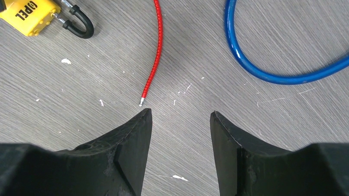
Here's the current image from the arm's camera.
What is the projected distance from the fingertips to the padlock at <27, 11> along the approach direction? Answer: 4 in
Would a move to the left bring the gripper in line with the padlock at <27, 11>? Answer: yep
